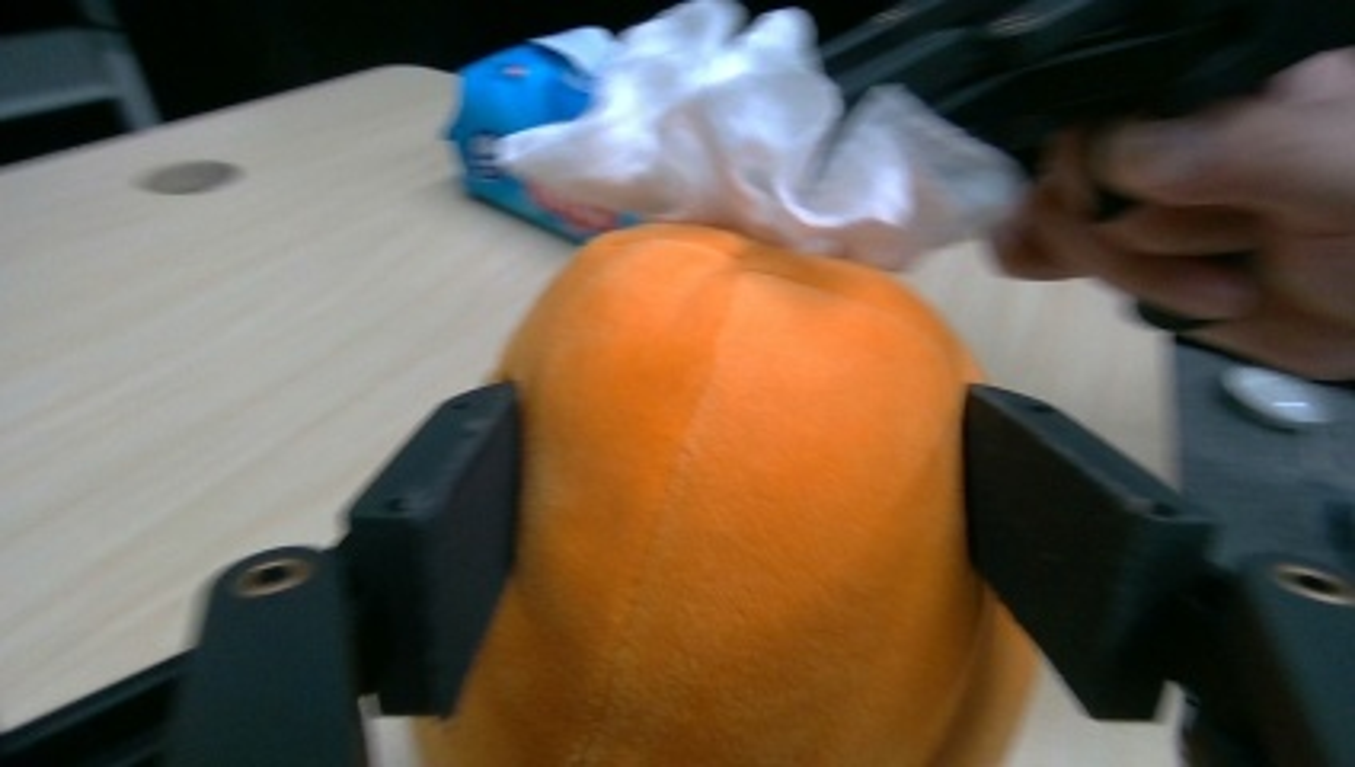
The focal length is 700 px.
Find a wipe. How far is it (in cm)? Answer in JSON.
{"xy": [717, 139], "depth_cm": 11.1}
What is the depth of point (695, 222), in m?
0.120
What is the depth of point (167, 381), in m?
0.264
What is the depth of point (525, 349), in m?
0.100
